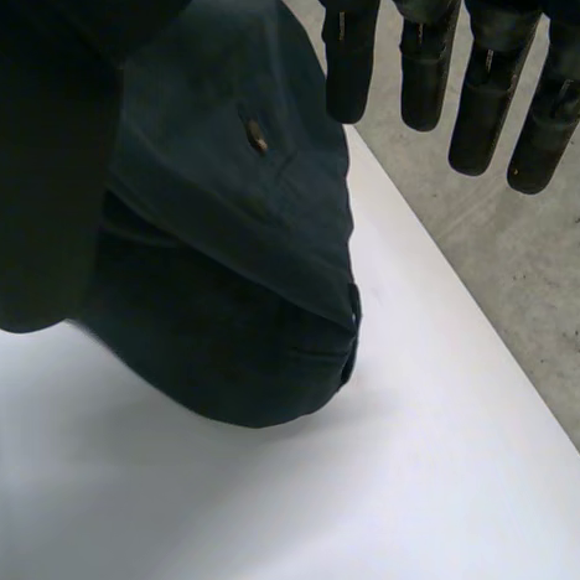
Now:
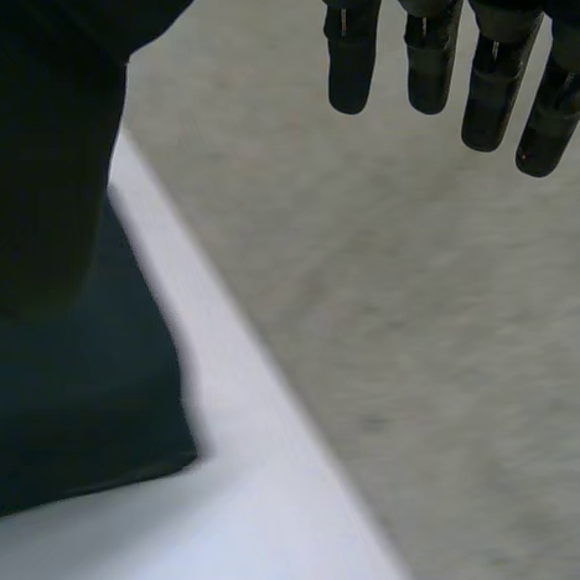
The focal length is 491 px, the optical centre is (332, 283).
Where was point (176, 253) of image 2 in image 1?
[372, 174]
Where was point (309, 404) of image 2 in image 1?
[503, 323]
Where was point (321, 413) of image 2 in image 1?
[517, 332]
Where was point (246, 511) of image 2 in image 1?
[458, 381]
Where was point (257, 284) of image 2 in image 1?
[448, 206]
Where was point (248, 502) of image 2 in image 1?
[459, 376]
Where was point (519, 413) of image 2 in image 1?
out of view
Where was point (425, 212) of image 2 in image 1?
out of view
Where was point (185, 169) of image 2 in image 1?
[376, 105]
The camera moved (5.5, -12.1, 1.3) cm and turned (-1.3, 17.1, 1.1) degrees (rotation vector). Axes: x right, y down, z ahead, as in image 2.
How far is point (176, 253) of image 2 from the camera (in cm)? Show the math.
Match in image 1: (372, 174)
Lens distortion: small
Without the rotation = (372, 174) rotated by (1.3, -17.1, -1.1) degrees = (221, 160)
Disparity in y = 160 - 253 = -93 px
Pixels from centre = 160 - 283 = -123 px
Depth = (focal length · move down - pixels from centre · move ahead) / disparity = (491 · (-12.1) - (-123) · 1.3) / (-93) = (-5941.1 - (-159.9)) / (-93) = -5781.2 / (-93) = 62.2 cm
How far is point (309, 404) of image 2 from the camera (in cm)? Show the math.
Match in image 1: (503, 323)
Lens distortion: small
Without the rotation = (503, 323) rotated by (1.3, -17.1, -1.1) degrees = (350, 308)
Disparity in y = 308 - 404 = -96 px
Pixels from centre = 308 - 283 = 25 px
Depth = (focal length · move down - pixels from centre · move ahead) / disparity = (491 · (-12.1) - 25 · 1.3) / (-96) = (-5941.1 - 32.5) / (-96) = -5973.6 / (-96) = 62.2 cm
